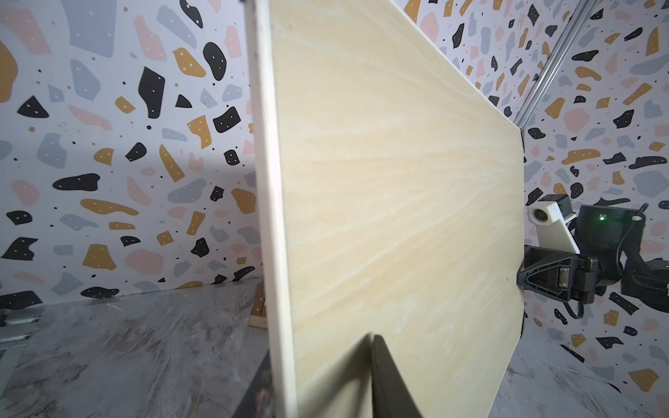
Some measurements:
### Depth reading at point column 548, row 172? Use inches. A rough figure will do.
Depth: 27 inches.

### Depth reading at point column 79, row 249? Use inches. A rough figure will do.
Depth: 14 inches.

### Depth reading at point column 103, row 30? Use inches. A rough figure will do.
Depth: 11 inches.

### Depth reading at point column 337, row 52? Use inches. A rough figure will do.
Depth: 3 inches.

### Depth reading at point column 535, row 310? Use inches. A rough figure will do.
Depth: 28 inches.

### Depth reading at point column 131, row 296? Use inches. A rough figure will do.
Depth: 17 inches.

